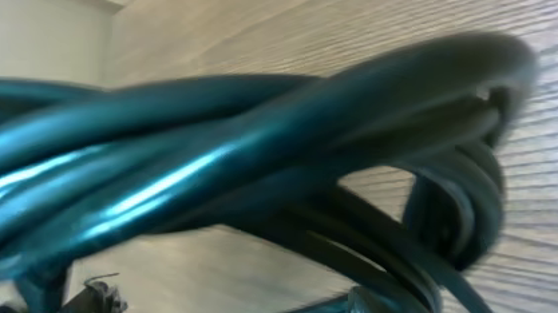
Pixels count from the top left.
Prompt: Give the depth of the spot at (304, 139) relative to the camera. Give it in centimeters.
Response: 7.4

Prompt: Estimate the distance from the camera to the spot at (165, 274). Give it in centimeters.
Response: 58.3

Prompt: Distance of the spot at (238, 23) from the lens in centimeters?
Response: 53.3

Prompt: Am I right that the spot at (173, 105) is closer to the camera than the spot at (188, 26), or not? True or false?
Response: True

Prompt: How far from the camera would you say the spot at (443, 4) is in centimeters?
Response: 33.4

